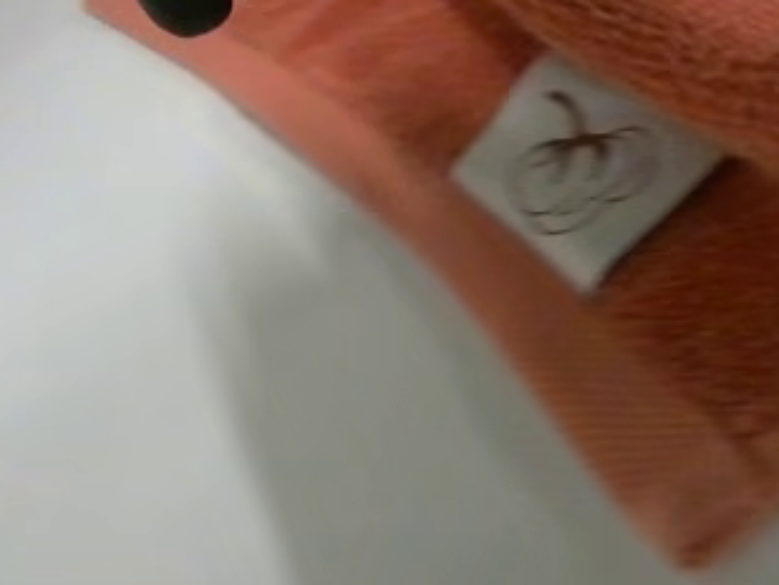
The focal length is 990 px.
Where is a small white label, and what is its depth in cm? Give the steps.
Position in the image: (586, 170)
Edge pixels: (520, 233), (639, 99)
Size in the image = sqrt((639 - 520)**2 + (233 - 99)**2) = 179 px
Real size ~ 3.4 cm
Depth = focal length * real size / size in the image = 990 * 3.4 / 179 = 18.8 cm
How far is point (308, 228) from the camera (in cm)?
22.0
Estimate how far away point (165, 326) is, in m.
0.218
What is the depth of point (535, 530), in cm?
14.0
